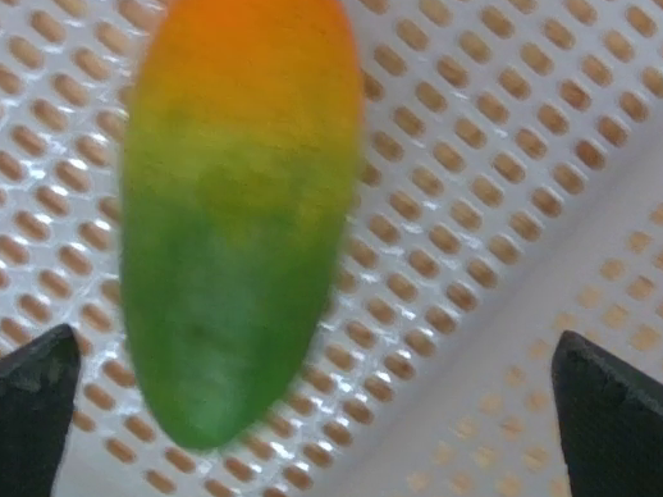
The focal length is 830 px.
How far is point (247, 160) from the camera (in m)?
0.180
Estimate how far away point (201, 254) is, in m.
0.183
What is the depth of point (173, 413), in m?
0.195
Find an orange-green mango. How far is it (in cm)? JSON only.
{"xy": [242, 164], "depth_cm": 18.0}
